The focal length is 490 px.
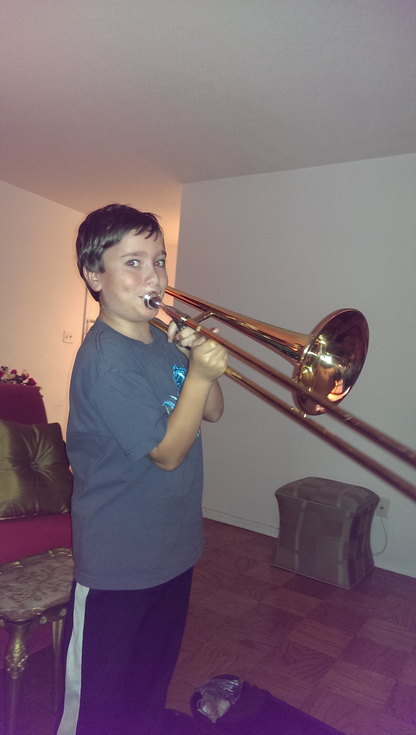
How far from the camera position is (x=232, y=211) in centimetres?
358

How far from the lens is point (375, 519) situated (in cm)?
292

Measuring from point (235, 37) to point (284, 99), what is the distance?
1.75ft

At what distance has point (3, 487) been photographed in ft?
6.37

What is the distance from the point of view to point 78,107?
2777 mm

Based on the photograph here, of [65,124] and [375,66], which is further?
[65,124]

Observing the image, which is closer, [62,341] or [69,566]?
[69,566]

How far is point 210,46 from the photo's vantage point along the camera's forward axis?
2121mm

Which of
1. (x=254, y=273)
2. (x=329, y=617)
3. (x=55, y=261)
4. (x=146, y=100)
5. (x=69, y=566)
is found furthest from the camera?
(x=55, y=261)

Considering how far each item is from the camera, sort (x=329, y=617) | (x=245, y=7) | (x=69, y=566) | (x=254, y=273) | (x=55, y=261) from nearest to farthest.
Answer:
1. (x=69, y=566)
2. (x=245, y=7)
3. (x=329, y=617)
4. (x=254, y=273)
5. (x=55, y=261)

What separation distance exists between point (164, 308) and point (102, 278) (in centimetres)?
14

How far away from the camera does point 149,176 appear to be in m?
3.68

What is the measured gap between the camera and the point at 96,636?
0.85 metres

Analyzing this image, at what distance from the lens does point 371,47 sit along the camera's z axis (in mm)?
2018

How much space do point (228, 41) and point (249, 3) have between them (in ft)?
0.82

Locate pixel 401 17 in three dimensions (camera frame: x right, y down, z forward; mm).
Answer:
(731, -1325, 1842)

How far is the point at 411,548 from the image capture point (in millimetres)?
2820

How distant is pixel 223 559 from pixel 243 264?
198 cm

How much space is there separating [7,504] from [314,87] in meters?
2.34

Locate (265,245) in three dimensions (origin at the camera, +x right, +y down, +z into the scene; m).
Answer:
(0.40, -0.85, 3.41)

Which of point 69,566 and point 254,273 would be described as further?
point 254,273

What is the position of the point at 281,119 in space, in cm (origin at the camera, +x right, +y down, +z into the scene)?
(41, -137, 269)

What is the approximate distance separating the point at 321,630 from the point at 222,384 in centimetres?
182
